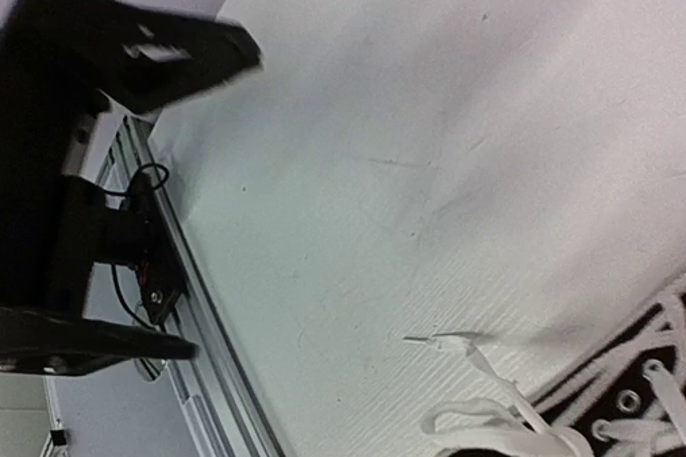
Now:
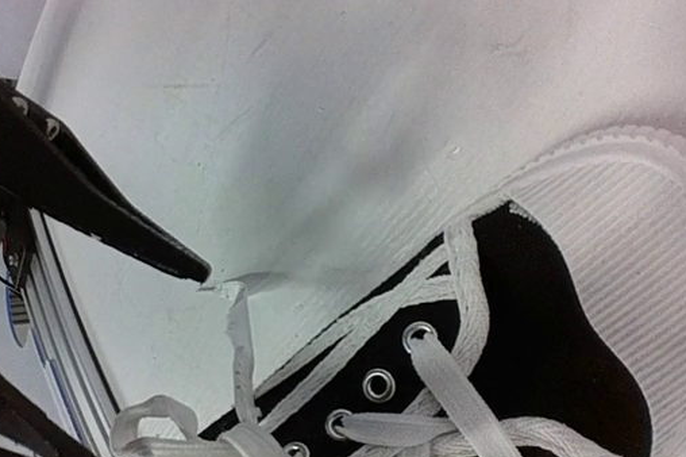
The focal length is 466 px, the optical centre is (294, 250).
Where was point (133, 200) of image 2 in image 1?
[327, 258]
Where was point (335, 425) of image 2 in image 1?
[599, 430]
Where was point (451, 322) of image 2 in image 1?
[671, 359]
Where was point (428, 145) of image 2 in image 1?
[625, 240]
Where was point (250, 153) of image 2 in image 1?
[470, 231]
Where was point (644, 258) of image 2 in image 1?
out of view
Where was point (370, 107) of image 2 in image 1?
[581, 207]
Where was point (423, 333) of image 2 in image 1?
[655, 366]
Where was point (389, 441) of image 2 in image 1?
[634, 438]
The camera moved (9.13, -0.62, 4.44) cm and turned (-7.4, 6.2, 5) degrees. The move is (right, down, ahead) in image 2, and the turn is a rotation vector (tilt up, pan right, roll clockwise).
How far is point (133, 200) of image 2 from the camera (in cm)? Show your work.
Same point in image 1: (327, 258)
Lens distortion: too large to triangulate
Depth ≈ 29.1 cm
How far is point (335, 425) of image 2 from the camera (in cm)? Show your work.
Same point in image 1: (599, 430)
Lens distortion: too large to triangulate
Depth ≈ 11.5 cm
